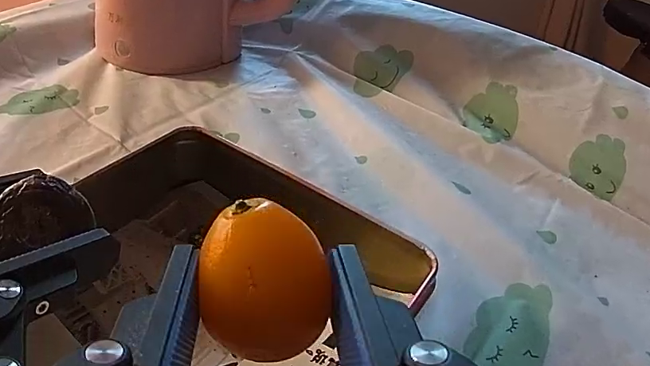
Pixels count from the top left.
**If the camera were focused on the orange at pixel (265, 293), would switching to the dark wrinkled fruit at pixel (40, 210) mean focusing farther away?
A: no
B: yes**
B

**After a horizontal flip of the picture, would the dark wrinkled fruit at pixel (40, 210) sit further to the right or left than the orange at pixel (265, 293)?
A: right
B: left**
A

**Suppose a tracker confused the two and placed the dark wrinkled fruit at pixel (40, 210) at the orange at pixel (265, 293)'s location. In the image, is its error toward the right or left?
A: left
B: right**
B

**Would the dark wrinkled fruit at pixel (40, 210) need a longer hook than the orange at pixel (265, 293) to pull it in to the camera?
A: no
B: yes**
B

